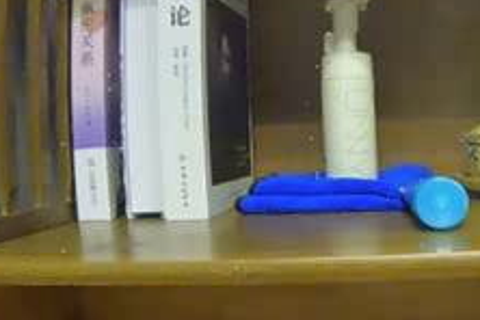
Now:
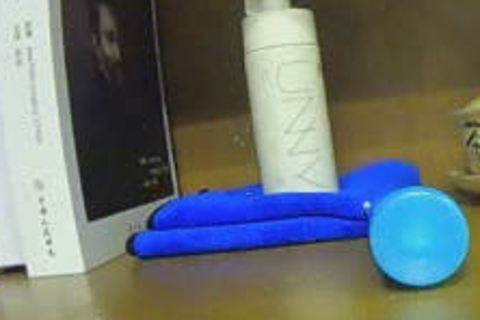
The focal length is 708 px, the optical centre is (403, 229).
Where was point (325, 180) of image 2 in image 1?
[370, 172]
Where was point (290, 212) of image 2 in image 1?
[351, 190]
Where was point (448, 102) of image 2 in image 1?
[458, 126]
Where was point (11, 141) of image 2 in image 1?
[164, 126]
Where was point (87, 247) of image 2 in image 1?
[211, 202]
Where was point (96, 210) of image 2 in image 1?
[216, 178]
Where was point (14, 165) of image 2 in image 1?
[164, 142]
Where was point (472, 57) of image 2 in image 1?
[478, 91]
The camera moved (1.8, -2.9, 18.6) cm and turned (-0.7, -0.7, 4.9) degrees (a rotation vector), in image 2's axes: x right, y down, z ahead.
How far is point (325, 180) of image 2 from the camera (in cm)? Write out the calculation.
Same point in image 1: (370, 172)
Lens distortion: too large to triangulate
Depth ≈ 39.9 cm
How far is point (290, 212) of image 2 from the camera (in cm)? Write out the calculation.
Same point in image 1: (351, 190)
Lens distortion: too large to triangulate
Depth ≈ 35.0 cm
